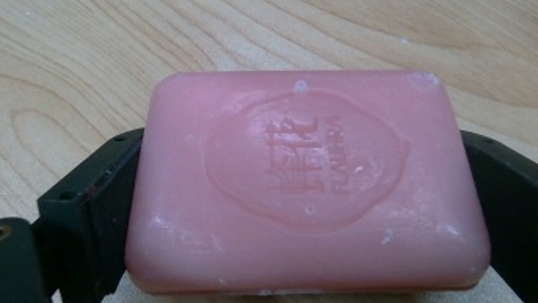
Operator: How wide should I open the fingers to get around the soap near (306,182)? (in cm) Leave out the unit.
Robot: 4.7
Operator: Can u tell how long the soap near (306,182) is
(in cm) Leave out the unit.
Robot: 7.1
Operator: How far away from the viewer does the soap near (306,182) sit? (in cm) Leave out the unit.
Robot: 6.8
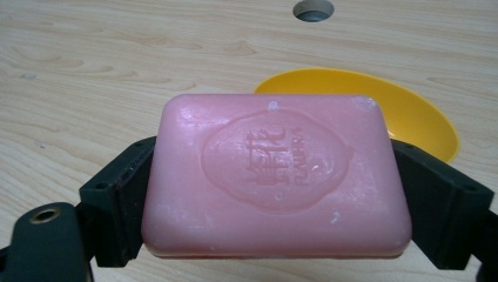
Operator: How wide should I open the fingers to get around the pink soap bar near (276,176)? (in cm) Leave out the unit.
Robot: 4.7
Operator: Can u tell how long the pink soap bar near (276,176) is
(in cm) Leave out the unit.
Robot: 7.0
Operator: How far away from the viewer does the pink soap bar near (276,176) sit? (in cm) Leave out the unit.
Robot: 7.0
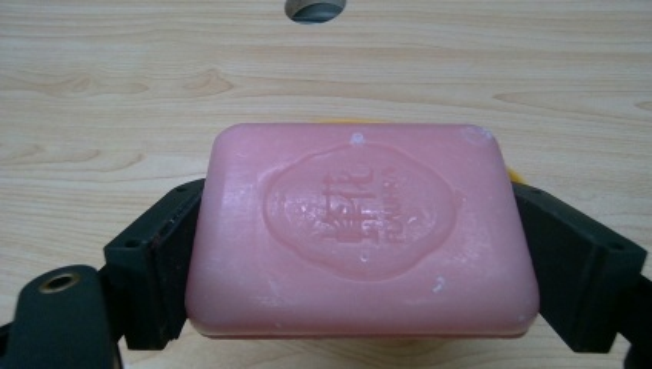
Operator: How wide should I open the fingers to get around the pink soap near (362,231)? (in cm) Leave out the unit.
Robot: 4.7
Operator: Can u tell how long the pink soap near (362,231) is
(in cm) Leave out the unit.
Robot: 7.1
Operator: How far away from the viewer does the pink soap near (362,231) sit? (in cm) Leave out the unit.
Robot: 7.0
